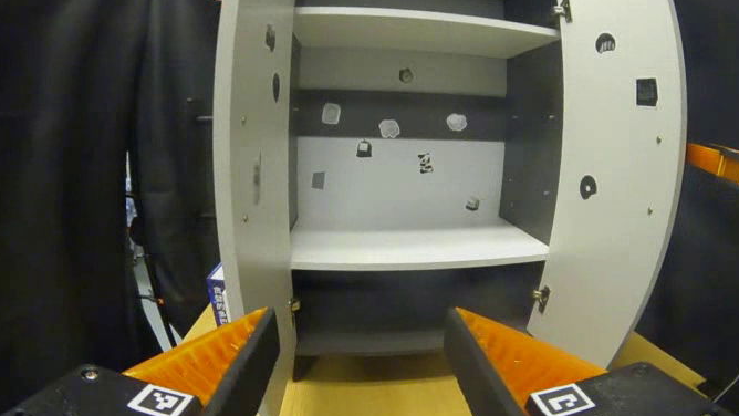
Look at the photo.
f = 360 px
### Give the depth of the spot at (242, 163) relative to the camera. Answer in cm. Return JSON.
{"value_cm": 27.8}

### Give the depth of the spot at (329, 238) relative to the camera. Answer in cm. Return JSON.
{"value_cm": 66.3}

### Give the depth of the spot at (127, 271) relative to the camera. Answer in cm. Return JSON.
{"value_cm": 72.5}

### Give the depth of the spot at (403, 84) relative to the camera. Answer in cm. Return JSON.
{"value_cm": 73.5}

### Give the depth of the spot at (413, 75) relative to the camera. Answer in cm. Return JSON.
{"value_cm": 73.2}

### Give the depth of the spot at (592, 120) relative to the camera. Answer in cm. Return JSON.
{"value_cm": 43.2}

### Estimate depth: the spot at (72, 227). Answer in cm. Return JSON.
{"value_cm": 52.2}

